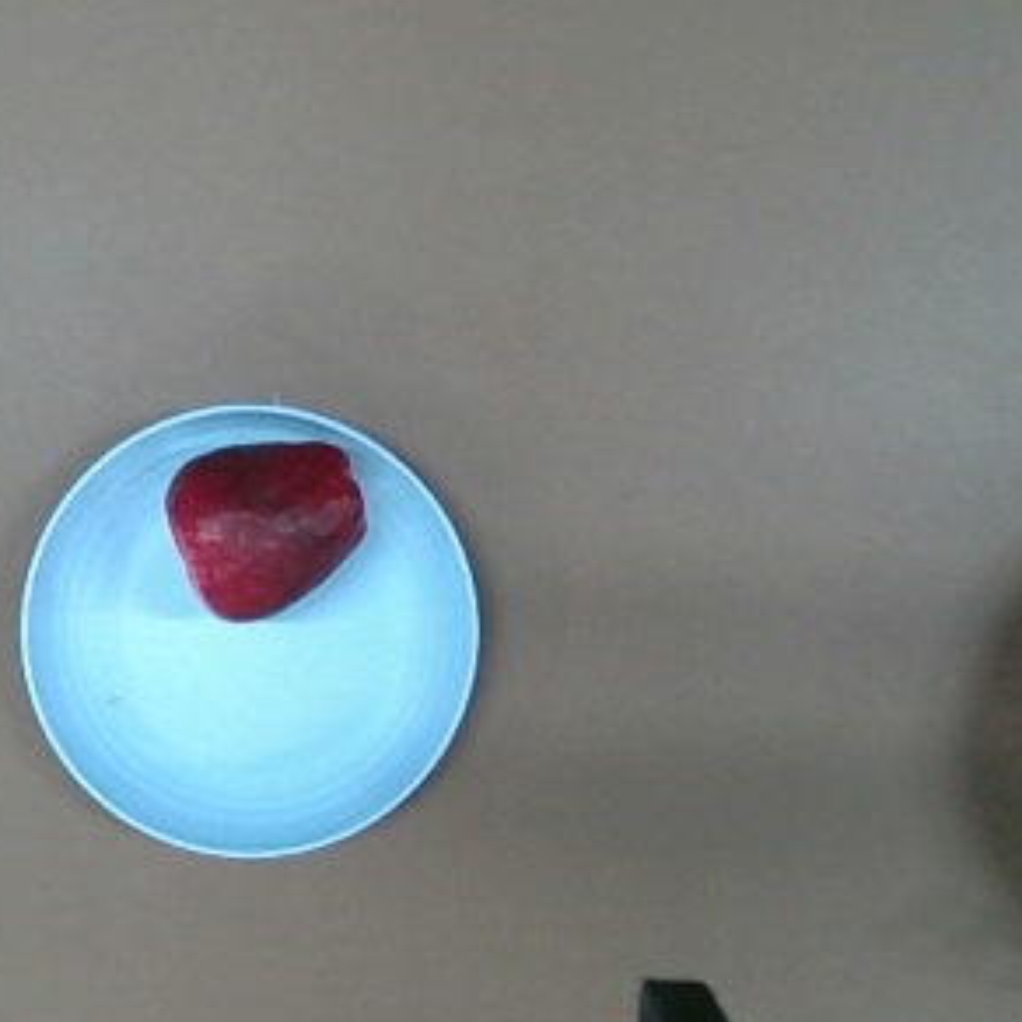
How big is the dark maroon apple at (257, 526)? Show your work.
True span ≈ 7.7 cm
Edge pixels: (184, 556), (356, 487)
Span in pixels = √((356 − 184)² + (556 − 487)²) = 185 px
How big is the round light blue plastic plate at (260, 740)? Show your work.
True span ≈ 19.8 cm
Edge pixels: (22, 631), (477, 631)
Span in pixels = 477 − 22 = 455 px
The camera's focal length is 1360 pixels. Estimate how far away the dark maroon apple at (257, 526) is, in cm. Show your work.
Distance = focal length × true span / span in pixels = 1360 × 7.7 / 185 = 56.6 cm
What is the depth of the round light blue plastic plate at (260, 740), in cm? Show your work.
Distance = focal length × true span / span in pixels = 1360 × 19.8 / 455 = 59.2 cm
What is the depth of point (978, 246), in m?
0.606
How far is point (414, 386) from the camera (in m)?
0.607
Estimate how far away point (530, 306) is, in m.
0.605
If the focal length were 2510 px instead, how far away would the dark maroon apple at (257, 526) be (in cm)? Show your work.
Distance = focal length × true span / span in pixels = 2510 × 7.7 / 185 = 104.5 cm
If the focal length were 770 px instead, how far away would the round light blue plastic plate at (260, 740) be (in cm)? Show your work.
Distance = focal length × true span / span in pixels = 770 × 19.8 / 455 = 33.5 cm
